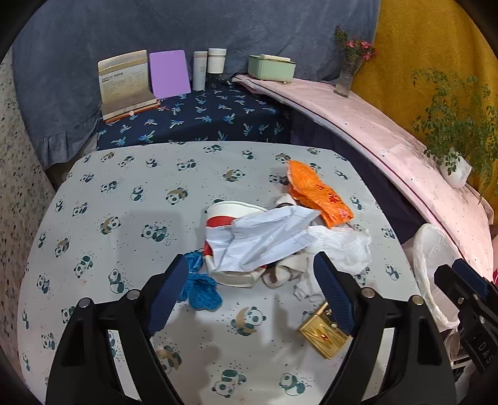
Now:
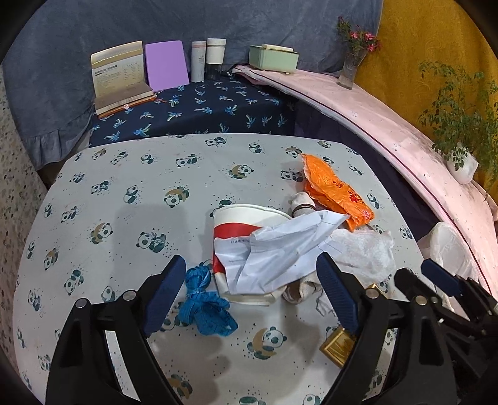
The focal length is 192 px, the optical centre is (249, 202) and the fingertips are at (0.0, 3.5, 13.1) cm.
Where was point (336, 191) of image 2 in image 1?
[316, 193]
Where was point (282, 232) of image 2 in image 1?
[257, 221]
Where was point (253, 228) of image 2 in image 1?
[236, 219]
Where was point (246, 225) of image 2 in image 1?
[232, 218]
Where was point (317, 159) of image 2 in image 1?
[303, 165]
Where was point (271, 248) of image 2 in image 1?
[251, 235]
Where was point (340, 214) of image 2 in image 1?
[312, 210]
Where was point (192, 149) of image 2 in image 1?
[192, 154]
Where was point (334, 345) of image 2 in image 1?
[309, 327]
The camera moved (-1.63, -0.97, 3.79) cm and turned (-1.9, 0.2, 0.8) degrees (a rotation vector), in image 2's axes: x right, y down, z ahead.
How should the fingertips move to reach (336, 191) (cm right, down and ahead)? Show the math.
In image 1: (316, 193)
Lens distortion: too large to triangulate
Depth ~ 22.9 cm
Right of the camera ~ 11.2 cm
Down from the camera ~ -1.4 cm
From the fingertips = (right, down, depth) - fingertips = (11.2, -1.4, 22.9) - (0.0, 3.5, 13.1) = (11.2, -4.9, 9.8) cm
If I closed now, would that point be between the fingertips? no
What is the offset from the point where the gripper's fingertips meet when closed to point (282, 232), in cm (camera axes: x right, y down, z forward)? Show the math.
In image 1: (257, 221)
Lens distortion: small
With the camera's turn undone = (257, 221) rotated by (1.9, -0.2, -0.8) degrees = (257, 214)
Shift in x = 257 - 282 = -25 px
Pixels from centre = 257 - 249 = 8 px
Depth = (focal length * move right - pixels from centre * move ahead) / shift = (192 * (-1.63) - 8 * 3.79) / (-25) = (-312.96 - 30.32) / (-25) = -343.28 / (-25) = 13.7 cm
Right of the camera = (x - centre x) * depth / focal length = (282 - 249) * 13.7 / 192 = 2.4 cm
Down from the camera = (y - centre y) * depth / focal length = (232 - 202) * 13.7 / 192 = 2.1 cm
From the fingertips = (right, down, depth) - fingertips = (2.4, 2.1, 13.7) - (0.0, 3.5, 13.1) = (2.4, -1.4, 0.6) cm
If I closed now, would that point be between the fingertips? maybe
